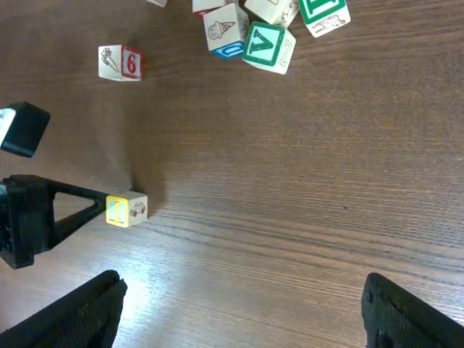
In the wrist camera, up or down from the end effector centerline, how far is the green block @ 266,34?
up by 6.8 centimeters

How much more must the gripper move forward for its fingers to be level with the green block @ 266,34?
approximately 19.2 centimeters

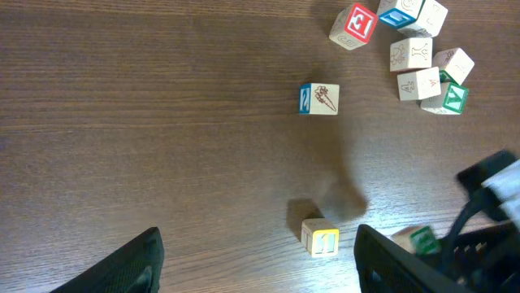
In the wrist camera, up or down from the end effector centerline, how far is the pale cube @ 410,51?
up by 4.1 centimeters

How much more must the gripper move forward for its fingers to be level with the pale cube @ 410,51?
approximately 22.1 centimeters

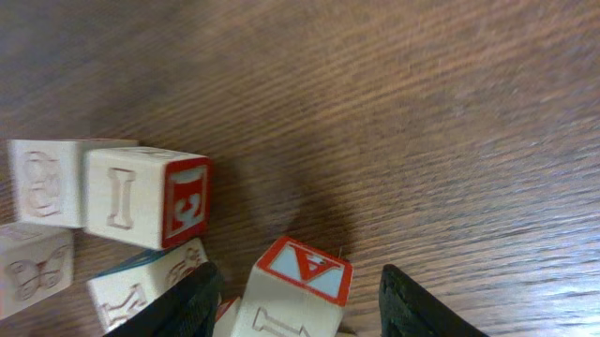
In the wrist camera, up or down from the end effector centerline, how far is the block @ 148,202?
up by 2.0 centimeters

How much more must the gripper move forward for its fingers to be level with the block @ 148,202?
approximately 1.2 centimeters

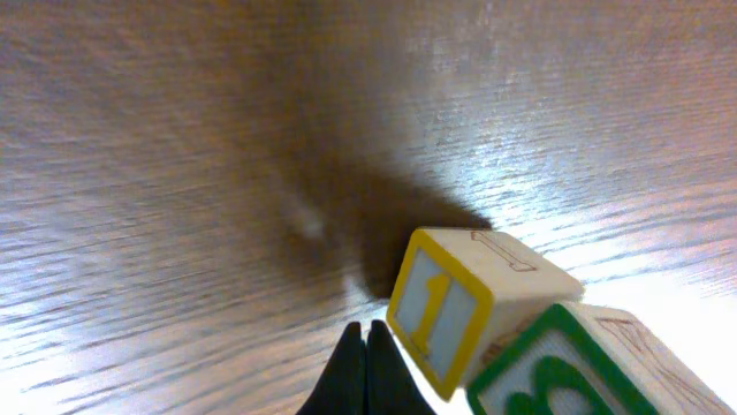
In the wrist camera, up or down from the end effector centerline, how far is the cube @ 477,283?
up by 2.6 centimeters

